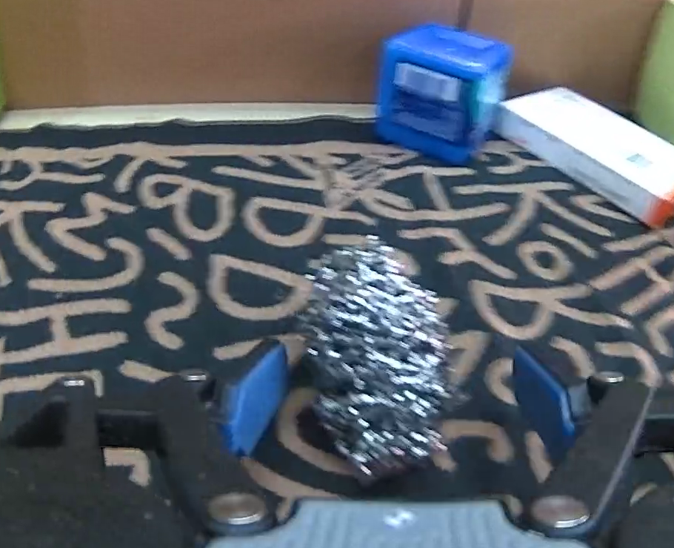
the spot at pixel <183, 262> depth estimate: 22 cm
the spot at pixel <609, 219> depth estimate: 26 cm
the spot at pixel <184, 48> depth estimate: 28 cm
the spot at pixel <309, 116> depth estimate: 31 cm
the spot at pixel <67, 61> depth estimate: 28 cm
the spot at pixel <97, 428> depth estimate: 9 cm
